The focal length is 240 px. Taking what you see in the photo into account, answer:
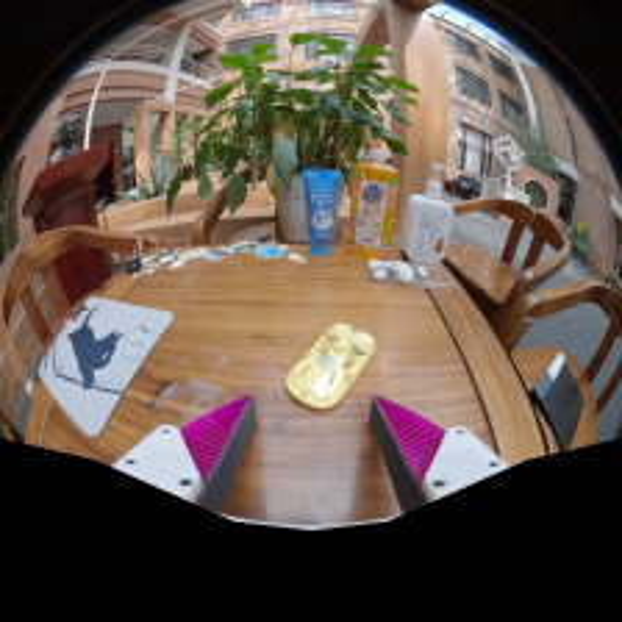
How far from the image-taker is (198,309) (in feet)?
1.013

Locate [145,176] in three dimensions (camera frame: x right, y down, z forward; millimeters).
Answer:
(-3595, -2908, 3693)

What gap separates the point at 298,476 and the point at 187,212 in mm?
2134

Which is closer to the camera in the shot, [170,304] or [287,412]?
[287,412]

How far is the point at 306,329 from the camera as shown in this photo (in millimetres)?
284

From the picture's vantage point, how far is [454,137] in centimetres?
426.2

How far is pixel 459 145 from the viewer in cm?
433.7

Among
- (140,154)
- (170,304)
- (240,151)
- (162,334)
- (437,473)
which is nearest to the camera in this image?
(437,473)

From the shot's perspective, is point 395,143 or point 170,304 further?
point 395,143

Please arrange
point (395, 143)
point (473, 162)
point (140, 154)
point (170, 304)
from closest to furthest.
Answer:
point (170, 304) → point (395, 143) → point (140, 154) → point (473, 162)

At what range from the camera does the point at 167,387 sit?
206 mm

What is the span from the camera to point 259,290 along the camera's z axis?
34.8 centimetres

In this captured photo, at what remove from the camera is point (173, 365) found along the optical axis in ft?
0.753

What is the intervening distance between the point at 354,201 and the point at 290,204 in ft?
1.547

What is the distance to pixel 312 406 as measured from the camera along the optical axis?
198 millimetres

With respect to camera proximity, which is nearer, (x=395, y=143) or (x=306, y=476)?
(x=306, y=476)

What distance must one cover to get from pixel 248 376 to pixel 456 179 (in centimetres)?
709.0

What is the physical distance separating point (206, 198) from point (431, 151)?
4.257ft

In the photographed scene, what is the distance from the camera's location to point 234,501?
0.127m

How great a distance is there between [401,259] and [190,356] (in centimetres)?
39.8

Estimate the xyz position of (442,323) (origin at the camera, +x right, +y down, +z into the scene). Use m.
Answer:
(0.178, 0.018, 0.295)

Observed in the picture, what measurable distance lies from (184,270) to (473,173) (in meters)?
7.284

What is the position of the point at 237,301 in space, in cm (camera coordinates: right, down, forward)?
(-10.2, -1.2, 32.5)
